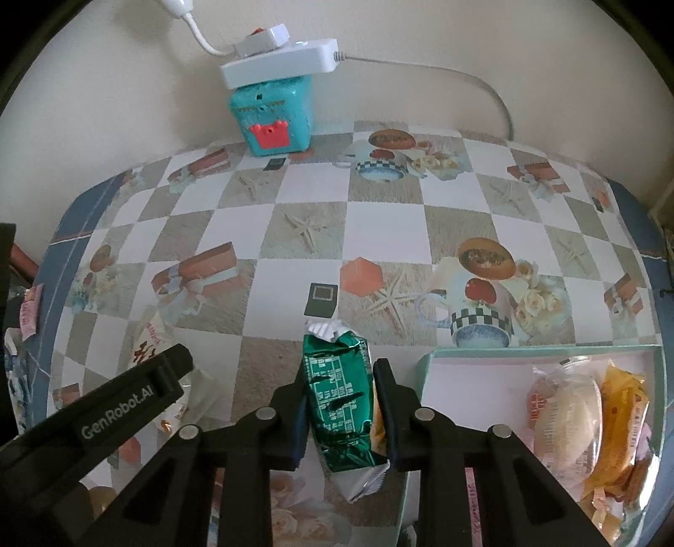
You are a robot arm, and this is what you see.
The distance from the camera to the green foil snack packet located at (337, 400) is 8.7 cm.
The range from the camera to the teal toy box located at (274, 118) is 20.5 cm.
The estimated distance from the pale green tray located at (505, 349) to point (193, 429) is 15.3 cm.
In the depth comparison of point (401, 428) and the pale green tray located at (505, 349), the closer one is point (401, 428).
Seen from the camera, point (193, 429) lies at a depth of 6.5 cm.
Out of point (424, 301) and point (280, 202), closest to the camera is point (424, 301).
